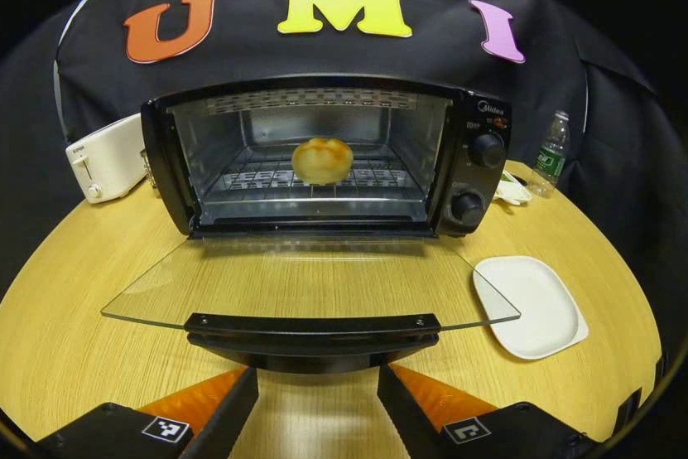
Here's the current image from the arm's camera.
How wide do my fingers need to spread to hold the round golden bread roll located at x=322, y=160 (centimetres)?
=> 6.3 cm
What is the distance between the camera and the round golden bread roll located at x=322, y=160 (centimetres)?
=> 24.7 cm
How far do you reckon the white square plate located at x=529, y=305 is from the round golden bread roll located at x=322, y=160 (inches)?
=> 10.4 in
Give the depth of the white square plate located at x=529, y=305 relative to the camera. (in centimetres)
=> 19.5 cm
